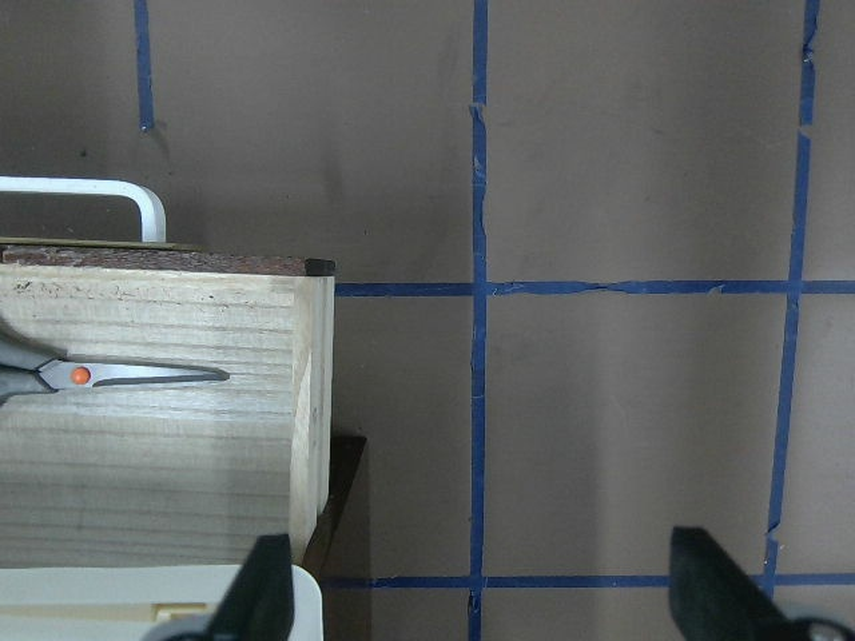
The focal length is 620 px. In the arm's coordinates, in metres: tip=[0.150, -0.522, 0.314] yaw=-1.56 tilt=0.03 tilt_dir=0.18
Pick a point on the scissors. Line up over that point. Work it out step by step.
Scissors: at (31, 367)
Going straight down, the gripper lands at: (449, 362)
Error right in the image ≈ -0.240 m
Error up in the image ≈ 0.021 m
Image right, in the arm's axes = (cos(yaw), sin(yaw)) = (cos(-1.56), sin(-1.56)) = (0.011, -1.000)
Image up, in the arm's axes = (-sin(yaw), cos(yaw)) = (1.000, 0.011)
Move = error right × image right + error up × image up = -0.240 × (0.011, -1.000) + 0.021 × (1.000, 0.011) = (0.018, 0.240) m
New position = tip + move = (0.150, -0.522) + (0.018, 0.240) = (0.168, -0.282) m
Distance to move = √(0.018² + 0.240²) = 0.241 m
Lined up already (within 0.02 m)? 0.241 ≥ 0.02, so no
